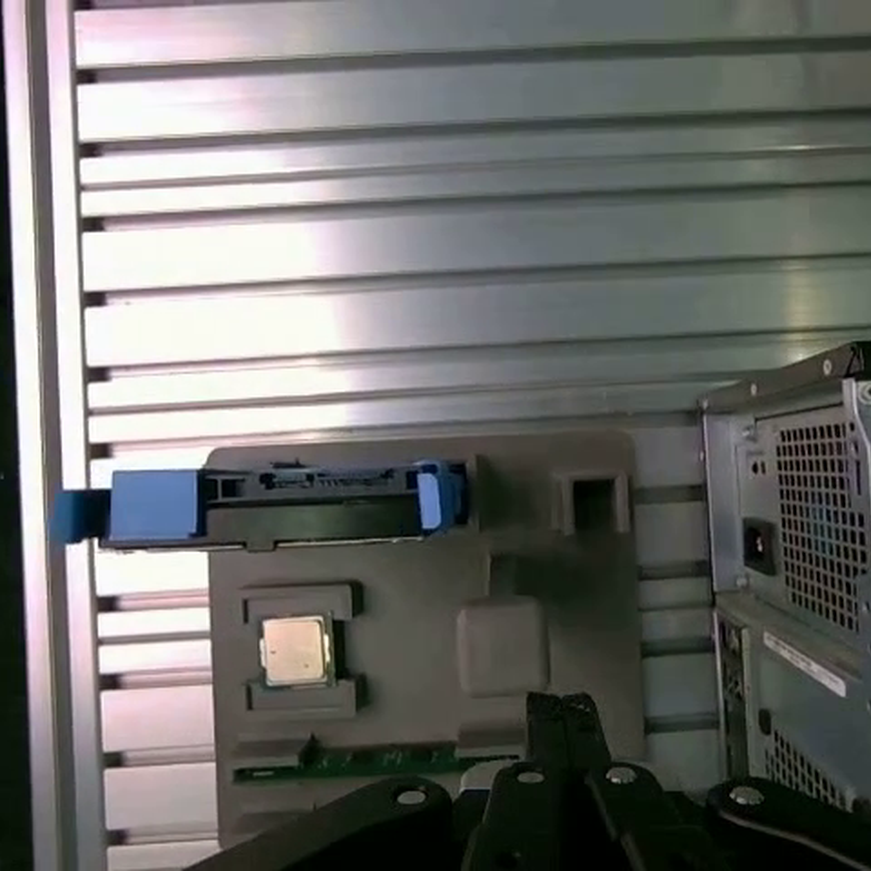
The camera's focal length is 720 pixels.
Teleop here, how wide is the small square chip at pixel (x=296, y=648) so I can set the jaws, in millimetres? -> 36 mm or so.
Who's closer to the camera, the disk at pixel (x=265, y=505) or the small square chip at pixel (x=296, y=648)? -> It looks like the disk is nearer.
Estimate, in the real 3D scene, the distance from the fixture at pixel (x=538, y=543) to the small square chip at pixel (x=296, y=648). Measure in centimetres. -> I get 12.9 cm.
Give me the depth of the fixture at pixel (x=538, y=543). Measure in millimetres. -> It's about 365 mm away.
